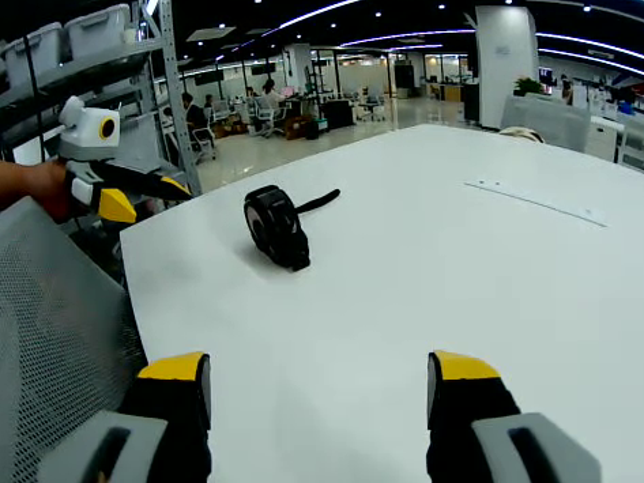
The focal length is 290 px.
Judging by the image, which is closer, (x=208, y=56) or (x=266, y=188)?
(x=266, y=188)

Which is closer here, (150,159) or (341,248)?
(341,248)

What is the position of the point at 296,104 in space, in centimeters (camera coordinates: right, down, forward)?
(-48.5, -256.0, 493.9)

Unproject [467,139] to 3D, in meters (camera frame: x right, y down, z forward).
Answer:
(0.485, -0.331, 0.825)

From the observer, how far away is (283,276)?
329 millimetres

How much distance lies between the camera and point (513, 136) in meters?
0.857

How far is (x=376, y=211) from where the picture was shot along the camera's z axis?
447 millimetres

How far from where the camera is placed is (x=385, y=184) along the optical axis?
21.25 inches

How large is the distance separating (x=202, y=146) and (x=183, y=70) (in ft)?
7.890

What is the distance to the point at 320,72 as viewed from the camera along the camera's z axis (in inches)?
203.82

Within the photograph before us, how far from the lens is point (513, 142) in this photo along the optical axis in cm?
77.8

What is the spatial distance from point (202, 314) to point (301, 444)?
0.177 meters

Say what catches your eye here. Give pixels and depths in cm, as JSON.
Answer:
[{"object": "power strip", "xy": [534, 200], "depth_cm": 41.1}, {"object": "tape measure", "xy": [277, 225], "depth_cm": 32.1}]

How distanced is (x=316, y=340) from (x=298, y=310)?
0.044m

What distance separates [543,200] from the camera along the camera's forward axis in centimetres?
40.5

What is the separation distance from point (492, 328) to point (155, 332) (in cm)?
33.2

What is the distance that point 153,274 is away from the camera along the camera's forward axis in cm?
36.0

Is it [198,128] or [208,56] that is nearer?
[198,128]
